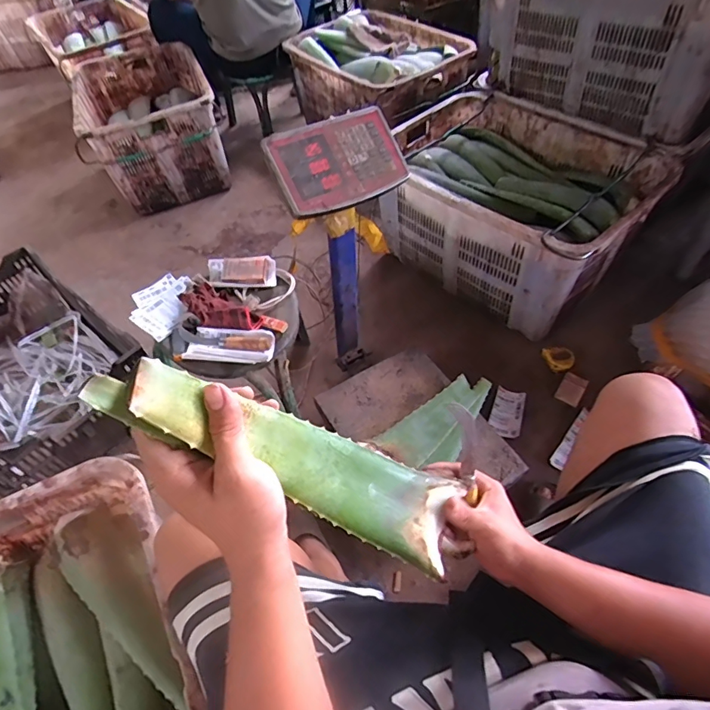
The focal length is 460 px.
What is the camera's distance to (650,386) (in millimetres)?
628

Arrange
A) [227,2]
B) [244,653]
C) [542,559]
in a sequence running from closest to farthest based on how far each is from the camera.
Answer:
[244,653], [542,559], [227,2]

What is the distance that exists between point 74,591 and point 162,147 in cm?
149.9

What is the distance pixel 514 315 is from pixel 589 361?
0.250 metres

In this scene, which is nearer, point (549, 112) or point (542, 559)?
point (542, 559)

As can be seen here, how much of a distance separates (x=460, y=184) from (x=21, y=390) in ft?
4.328

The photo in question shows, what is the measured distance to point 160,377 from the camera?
280 mm

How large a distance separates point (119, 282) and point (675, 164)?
1.789 m

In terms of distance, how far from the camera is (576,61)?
1298mm

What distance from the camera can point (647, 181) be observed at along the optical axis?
131.2 cm

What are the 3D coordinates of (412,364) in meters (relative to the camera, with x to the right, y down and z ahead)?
(0.145, 0.023, 1.149)

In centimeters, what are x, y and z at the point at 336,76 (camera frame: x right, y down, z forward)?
(-7.0, -103.0, 168.7)

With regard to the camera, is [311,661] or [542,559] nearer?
[311,661]

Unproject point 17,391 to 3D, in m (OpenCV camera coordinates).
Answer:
(-0.905, 0.097, 1.222)

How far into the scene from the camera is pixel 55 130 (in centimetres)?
225.2

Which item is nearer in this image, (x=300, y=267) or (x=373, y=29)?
(x=300, y=267)

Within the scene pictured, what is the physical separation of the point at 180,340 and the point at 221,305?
0.104m

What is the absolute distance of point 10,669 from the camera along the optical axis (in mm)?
636

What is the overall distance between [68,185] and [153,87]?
1.958 feet

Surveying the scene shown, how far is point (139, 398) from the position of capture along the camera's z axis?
0.870 feet

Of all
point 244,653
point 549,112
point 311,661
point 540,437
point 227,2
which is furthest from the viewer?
point 227,2

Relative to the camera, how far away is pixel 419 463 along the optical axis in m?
0.926

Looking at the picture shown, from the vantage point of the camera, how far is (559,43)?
1.276 meters
